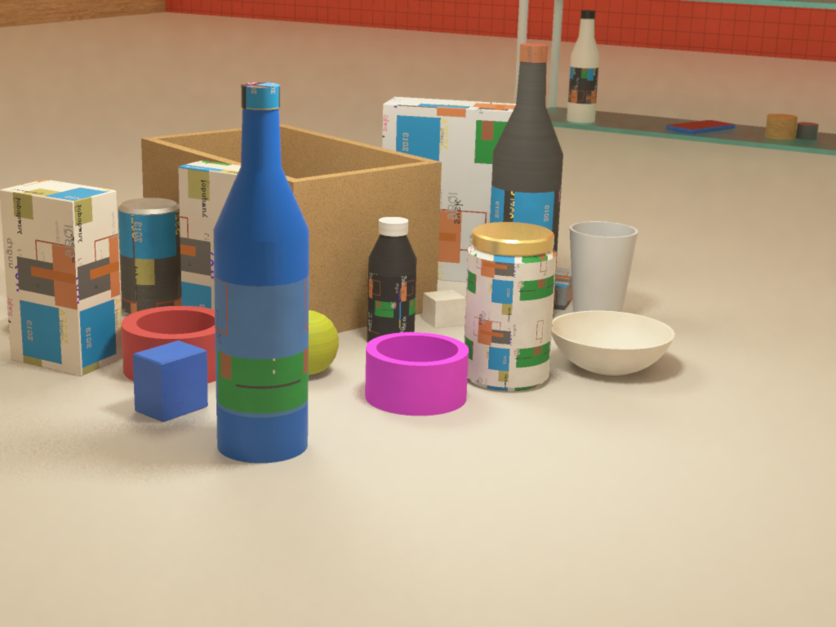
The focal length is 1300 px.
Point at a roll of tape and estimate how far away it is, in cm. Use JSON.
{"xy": [415, 378], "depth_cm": 115.8}
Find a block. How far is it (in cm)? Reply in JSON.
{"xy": [443, 309], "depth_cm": 141.2}
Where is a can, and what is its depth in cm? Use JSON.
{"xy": [149, 254], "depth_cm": 138.8}
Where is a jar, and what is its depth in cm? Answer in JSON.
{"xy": [509, 305], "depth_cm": 120.4}
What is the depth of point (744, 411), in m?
1.203
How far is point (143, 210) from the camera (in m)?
1.377
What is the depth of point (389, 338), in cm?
122.6
